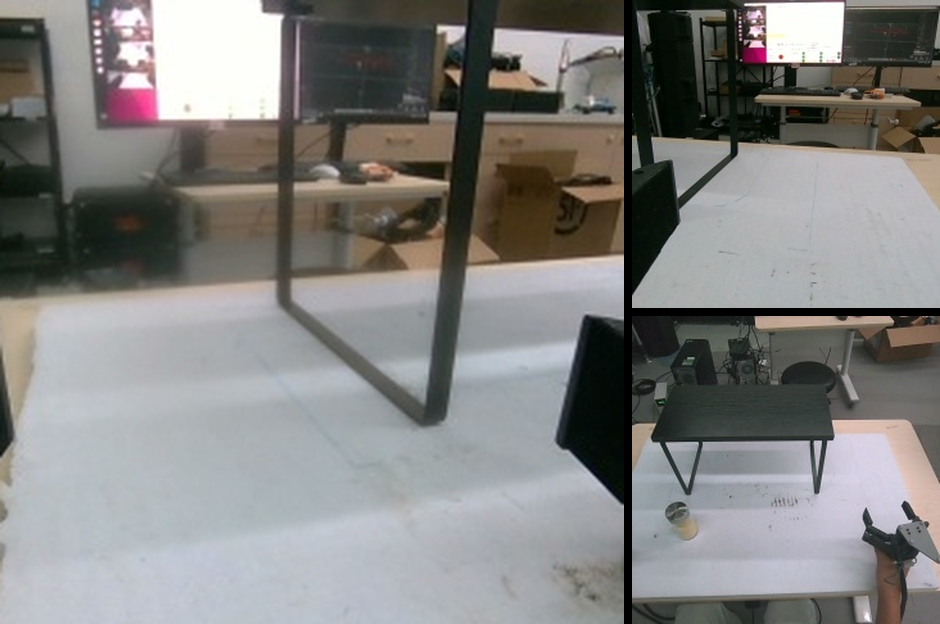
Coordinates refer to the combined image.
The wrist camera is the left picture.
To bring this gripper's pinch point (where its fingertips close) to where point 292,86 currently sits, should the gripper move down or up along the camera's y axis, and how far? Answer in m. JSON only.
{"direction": "up", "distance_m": 0.163}

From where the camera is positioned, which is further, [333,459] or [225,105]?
[225,105]

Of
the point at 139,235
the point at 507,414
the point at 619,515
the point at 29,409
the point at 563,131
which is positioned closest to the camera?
the point at 619,515

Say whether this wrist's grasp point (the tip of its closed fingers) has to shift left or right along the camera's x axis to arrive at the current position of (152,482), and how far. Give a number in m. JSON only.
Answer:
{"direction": "left", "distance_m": 0.057}

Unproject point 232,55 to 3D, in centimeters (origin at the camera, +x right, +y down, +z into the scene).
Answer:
(-22.8, -73.0, 159.1)

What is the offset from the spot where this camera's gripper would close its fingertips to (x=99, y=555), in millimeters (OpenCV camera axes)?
(-64, 75, 68)

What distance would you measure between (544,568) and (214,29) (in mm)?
1646

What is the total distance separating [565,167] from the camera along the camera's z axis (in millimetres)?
3149

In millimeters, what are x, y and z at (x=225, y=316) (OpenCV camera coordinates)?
(-65, 3, 409)

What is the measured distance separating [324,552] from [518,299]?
340 mm

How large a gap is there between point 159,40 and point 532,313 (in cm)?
140.1

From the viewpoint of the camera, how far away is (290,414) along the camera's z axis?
28.1 centimetres

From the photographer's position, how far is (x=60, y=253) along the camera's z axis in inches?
103.95

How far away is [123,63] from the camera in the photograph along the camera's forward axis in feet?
4.807

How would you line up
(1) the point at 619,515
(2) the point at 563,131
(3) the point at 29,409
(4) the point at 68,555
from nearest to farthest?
1. (4) the point at 68,555
2. (1) the point at 619,515
3. (3) the point at 29,409
4. (2) the point at 563,131

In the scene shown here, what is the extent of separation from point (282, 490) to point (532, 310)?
0.987ft

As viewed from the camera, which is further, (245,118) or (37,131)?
(37,131)

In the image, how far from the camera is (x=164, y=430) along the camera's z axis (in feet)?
0.848

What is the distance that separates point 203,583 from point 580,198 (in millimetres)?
2835

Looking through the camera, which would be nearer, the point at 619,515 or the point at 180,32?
the point at 619,515

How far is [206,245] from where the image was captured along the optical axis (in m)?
1.815

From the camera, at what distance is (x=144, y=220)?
2.638 metres

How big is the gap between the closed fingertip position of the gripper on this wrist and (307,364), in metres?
0.223

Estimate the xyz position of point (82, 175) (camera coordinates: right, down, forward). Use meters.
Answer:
(-1.223, -0.728, 2.861)

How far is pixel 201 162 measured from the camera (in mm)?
1713

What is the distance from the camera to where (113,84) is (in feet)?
4.810

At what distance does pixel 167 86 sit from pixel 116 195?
124.0cm
